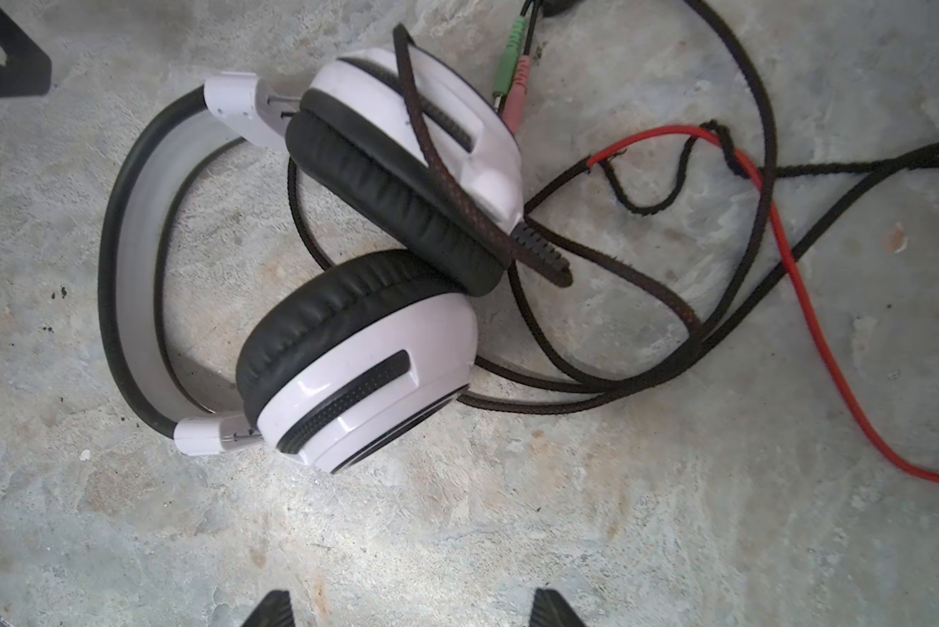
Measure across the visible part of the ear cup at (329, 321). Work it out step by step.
Actual span ≈ 8.0 cm
Edge pixels: (236, 382), (423, 260)
Apparent span = √((423 - 236)² + (382 - 260)²) = 223 px
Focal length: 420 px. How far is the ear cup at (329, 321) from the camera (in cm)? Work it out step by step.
Depth = focal length × actual span / apparent span = 420 × 8.0 / 223 = 15.1 cm
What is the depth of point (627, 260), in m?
0.20
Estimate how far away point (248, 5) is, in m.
0.25
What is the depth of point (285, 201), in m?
0.25
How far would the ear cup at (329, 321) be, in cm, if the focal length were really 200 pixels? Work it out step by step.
Depth = focal length × actual span / apparent span = 200 × 8.0 / 223 = 7.2 cm
